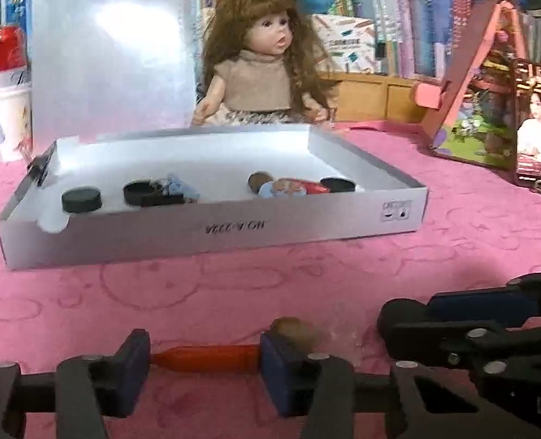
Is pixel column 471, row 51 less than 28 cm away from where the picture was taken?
No

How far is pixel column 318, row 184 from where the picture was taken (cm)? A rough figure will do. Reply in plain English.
Seen from the camera, pixel column 318, row 184 lies at a depth of 35 cm.

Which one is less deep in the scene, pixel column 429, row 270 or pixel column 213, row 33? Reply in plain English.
Of pixel column 429, row 270 and pixel column 213, row 33, the one in front from the camera's view is pixel column 429, row 270.

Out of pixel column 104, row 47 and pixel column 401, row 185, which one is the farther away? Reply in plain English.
Looking at pixel column 104, row 47 and pixel column 401, row 185, the one further back is pixel column 104, row 47.

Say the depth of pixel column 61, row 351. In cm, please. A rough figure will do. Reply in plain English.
Pixel column 61, row 351 sits 16 cm from the camera.

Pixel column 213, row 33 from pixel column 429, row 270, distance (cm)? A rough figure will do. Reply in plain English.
Taking depth into account, pixel column 213, row 33 and pixel column 429, row 270 are 42 cm apart.

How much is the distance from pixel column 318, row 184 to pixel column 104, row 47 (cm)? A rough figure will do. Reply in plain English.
Measured in 3D, the distance from pixel column 318, row 184 to pixel column 104, row 47 is 35 cm.

